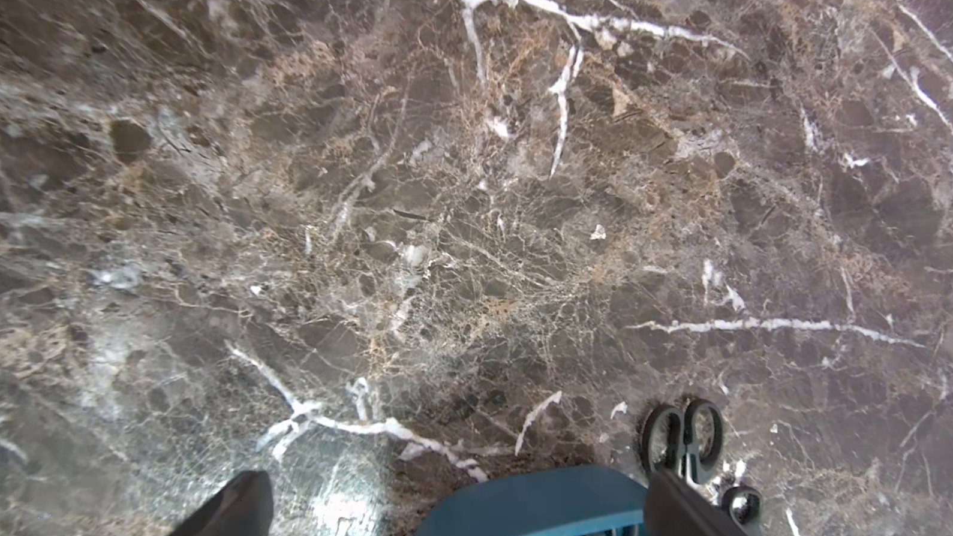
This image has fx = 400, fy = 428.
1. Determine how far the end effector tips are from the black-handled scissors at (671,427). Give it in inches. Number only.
8.5
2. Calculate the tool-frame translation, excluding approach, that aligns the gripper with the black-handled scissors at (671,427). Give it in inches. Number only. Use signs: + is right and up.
5.4, -4.5
